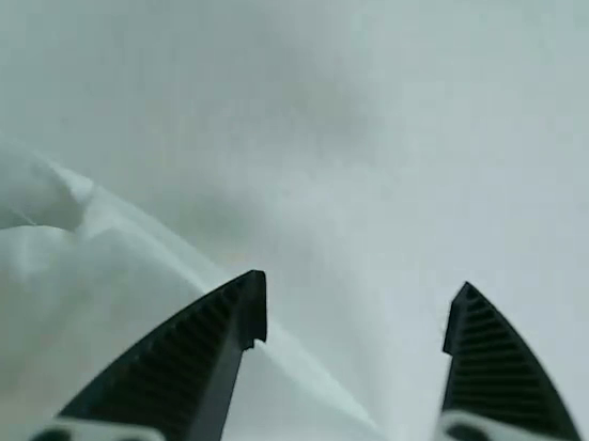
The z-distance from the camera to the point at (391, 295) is 184mm.
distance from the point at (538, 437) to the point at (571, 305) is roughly 157mm
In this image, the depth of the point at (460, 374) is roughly 85mm.
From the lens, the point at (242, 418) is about 171mm away.
